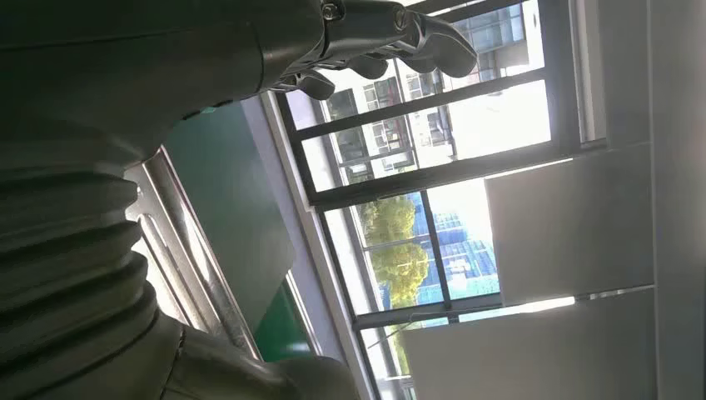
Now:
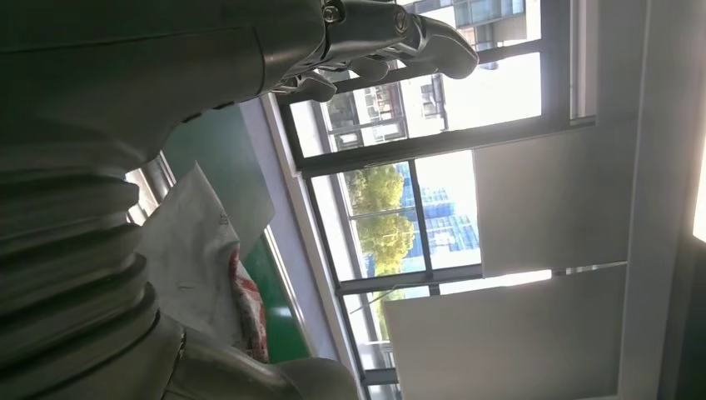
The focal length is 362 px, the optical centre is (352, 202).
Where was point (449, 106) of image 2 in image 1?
[455, 132]
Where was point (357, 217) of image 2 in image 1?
[371, 248]
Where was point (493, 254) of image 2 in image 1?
[512, 281]
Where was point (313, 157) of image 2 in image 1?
[325, 191]
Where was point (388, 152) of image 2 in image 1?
[399, 183]
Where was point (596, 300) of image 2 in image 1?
[624, 325]
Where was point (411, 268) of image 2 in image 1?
[428, 298]
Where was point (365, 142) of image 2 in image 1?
[375, 173]
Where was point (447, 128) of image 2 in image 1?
[456, 155]
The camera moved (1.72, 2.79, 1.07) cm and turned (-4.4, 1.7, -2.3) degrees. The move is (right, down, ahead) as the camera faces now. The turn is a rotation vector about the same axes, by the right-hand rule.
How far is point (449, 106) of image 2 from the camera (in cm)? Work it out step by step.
Same point in image 1: (455, 132)
Lens distortion: small
Without the rotation = (455, 132) rotated by (4.4, -1.7, 2.3) degrees = (448, 107)
Shift in x = 448 - 449 = -1 px, too small to triangulate
Estimated depth ≈ 268.4 cm
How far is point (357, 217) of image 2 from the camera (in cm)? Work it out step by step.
Same point in image 1: (371, 248)
Lens distortion: small
Without the rotation = (371, 248) rotated by (4.4, -1.7, 2.3) degrees = (359, 220)
Shift in y = 220 - 217 = 3 px, too small to triangulate
Estimated depth ≈ 303.3 cm
